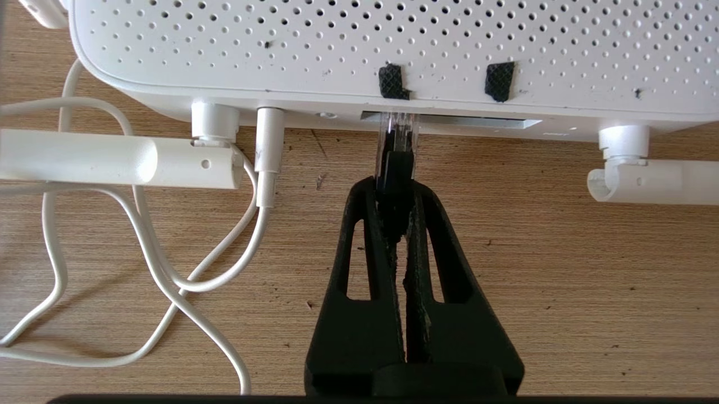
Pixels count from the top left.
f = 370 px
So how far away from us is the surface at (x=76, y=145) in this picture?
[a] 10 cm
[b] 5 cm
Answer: [a]
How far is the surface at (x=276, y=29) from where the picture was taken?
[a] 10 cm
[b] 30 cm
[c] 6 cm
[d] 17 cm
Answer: [a]
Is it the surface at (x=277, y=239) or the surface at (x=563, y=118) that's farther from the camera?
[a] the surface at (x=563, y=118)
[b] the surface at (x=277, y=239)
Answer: [b]
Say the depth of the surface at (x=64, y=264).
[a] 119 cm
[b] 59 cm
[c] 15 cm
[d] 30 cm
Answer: [c]
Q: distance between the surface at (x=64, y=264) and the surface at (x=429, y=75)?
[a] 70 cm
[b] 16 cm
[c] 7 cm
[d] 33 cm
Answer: [b]
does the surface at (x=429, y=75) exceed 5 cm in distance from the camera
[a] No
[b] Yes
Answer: [b]
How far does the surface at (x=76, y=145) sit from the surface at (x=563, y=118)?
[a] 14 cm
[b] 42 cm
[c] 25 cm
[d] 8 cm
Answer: [a]
